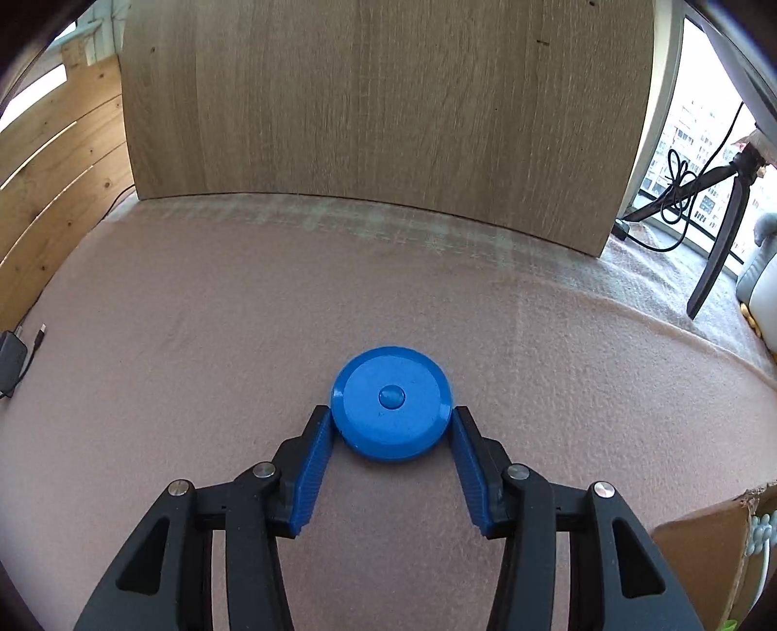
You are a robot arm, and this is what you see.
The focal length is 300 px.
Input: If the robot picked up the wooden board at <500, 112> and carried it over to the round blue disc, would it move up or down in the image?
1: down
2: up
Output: 1
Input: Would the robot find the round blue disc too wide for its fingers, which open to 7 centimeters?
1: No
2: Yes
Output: 1
